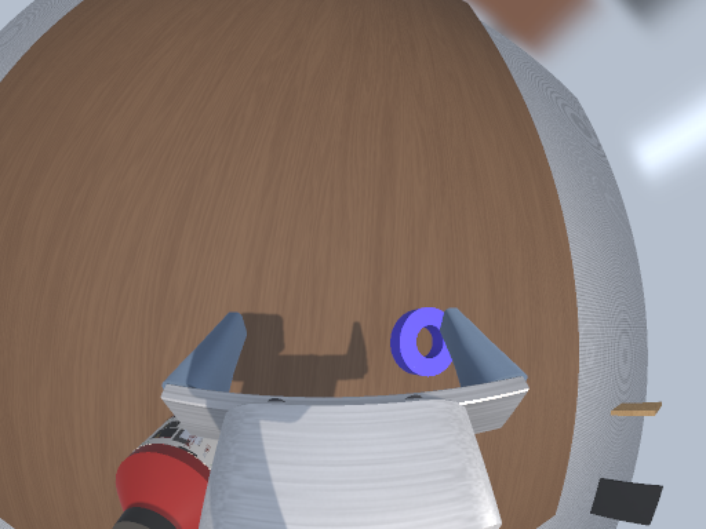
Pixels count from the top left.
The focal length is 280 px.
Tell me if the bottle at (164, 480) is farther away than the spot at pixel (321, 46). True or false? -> false
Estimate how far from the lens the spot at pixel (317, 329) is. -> 24.1 centimeters, roughly.
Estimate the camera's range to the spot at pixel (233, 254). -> I'd say 23.3 centimeters.
